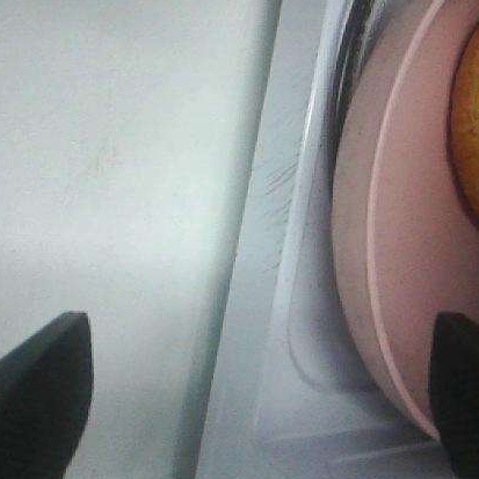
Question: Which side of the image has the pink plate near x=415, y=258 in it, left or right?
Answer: Right.

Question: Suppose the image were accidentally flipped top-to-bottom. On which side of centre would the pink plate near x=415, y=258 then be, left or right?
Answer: Right.

